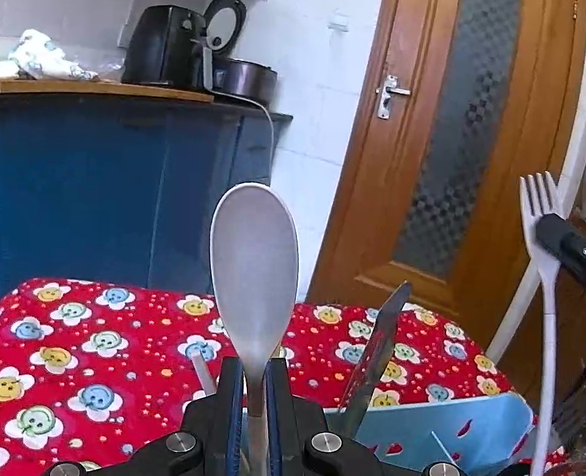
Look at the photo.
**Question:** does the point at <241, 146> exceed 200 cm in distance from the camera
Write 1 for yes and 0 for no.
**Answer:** 0

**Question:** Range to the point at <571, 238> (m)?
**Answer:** 0.157 m.

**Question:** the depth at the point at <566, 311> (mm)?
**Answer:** 1041 mm.

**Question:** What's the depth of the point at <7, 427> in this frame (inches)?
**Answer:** 6.9 in.

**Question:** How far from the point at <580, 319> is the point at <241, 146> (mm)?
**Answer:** 1275 mm.

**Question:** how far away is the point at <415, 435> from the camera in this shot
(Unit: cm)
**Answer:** 18.2 cm.

